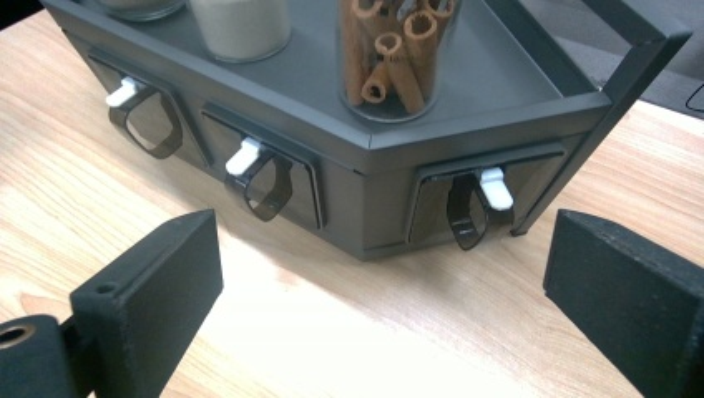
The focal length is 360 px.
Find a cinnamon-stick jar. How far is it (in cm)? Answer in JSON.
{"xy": [392, 30], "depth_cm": 14.5}
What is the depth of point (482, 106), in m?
0.19
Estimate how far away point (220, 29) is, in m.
0.20
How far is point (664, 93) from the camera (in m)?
1.15
